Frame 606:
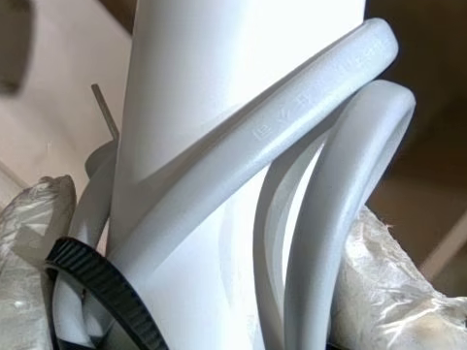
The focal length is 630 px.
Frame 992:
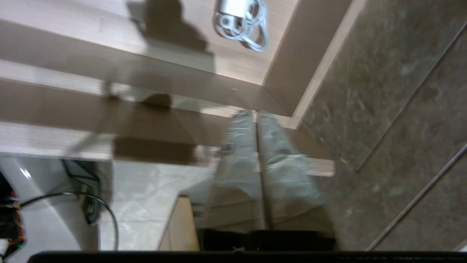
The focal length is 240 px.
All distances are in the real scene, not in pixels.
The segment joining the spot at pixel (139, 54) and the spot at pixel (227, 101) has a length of 158 millimeters.
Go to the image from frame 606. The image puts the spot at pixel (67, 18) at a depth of 520 millimeters.
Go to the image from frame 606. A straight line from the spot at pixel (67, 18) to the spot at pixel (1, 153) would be 125 millimeters long.
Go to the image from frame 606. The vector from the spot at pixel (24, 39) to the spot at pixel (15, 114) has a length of 62 millimeters.
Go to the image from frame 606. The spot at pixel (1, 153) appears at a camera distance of 516 millimeters.
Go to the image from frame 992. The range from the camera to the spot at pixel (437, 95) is 296 millimeters.
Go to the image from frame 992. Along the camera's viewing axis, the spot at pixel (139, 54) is 362 millimeters out.
